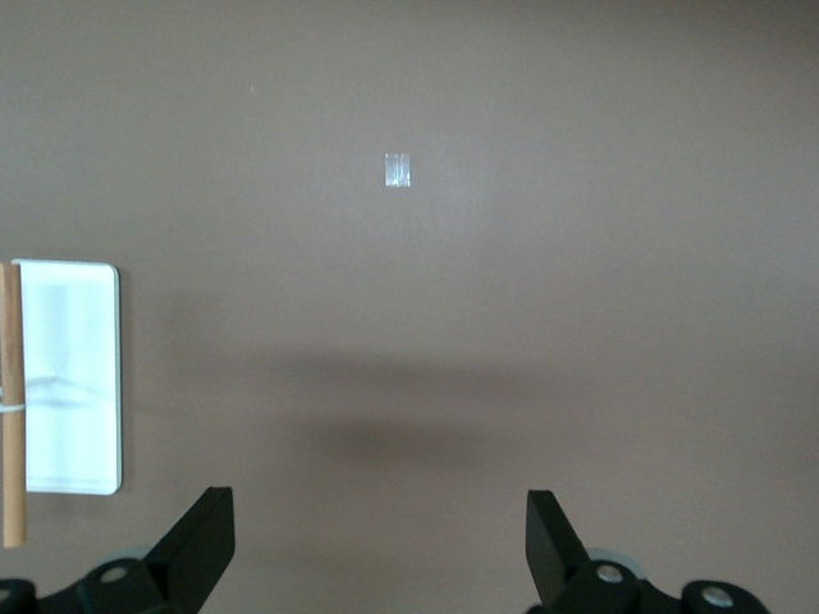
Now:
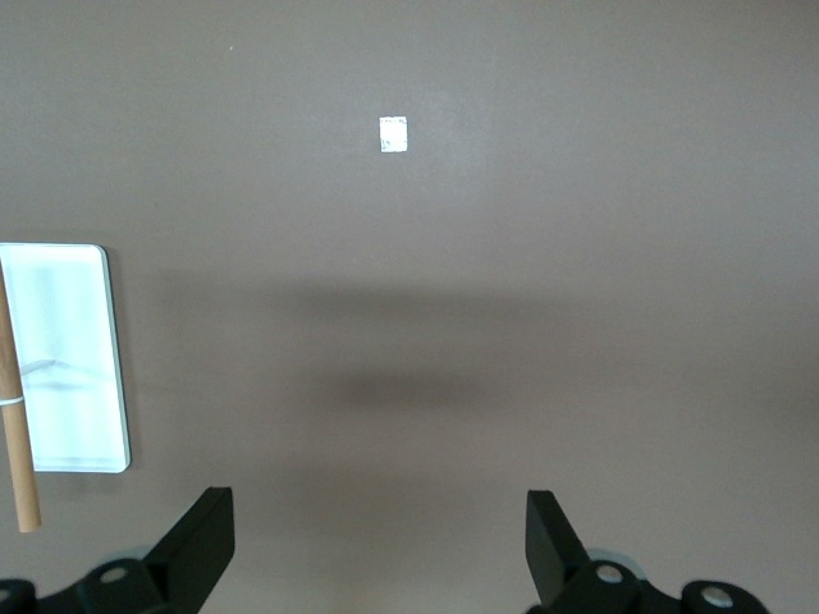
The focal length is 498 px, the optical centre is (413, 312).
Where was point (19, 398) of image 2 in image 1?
[21, 406]
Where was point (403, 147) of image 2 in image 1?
[407, 183]
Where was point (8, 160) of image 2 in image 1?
[36, 184]
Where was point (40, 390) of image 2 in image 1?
[38, 407]
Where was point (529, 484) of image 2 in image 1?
[524, 519]
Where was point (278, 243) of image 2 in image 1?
[284, 269]
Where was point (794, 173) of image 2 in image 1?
[773, 216]
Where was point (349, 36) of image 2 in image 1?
[360, 82]
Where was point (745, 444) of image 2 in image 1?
[742, 482]
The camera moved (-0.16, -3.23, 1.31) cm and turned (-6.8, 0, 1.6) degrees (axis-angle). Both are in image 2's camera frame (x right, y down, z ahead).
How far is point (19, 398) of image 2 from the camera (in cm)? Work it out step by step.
Same point in image 1: (21, 406)
Lens distortion: small
Without the rotation = (21, 406) rotated by (6.8, 0, -1.6) degrees = (29, 357)
Shift in y = 357 - 398 = -41 px
Pixels from centre = 357 - 312 = 45 px
Depth = (focal length · move down - pixels from centre · move ahead) / shift = (498 · (-3.23) - 45 · 1.31) / (-41) = (-1608.54 - 58.95) / (-41) = -1667.49 / (-41) = 40.7 cm
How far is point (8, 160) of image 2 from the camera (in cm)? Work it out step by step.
Same point in image 1: (36, 184)
Lens distortion: small
Without the rotation = (36, 184) rotated by (6.8, 0, -1.6) degrees = (17, 130)
Shift in y = 130 - 160 = -30 px
Pixels from centre = 130 - 312 = -182 px
Depth = (focal length · move down - pixels from centre · move ahead) / shift = (498 · (-3.23) - (-182) · 1.31) / (-30) = (-1608.54 - (-238.42)) / (-30) = -1370.12 / (-30) = 45.7 cm
